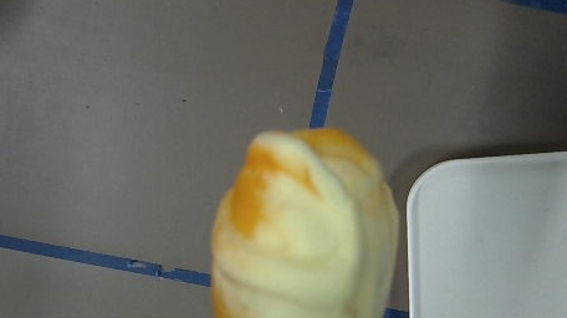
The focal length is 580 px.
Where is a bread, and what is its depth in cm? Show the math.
Pixel: (304, 240)
Edges: (213, 290), (388, 290)
Span in pixels = 388 - 213 = 175 px
Actual span ≈ 4.9 cm
Depth = focal length · actual span / span in pixels = 580 · 4.9 / 175 = 16.2 cm
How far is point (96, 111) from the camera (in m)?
0.400
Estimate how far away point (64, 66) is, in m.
0.394
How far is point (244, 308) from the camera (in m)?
0.152
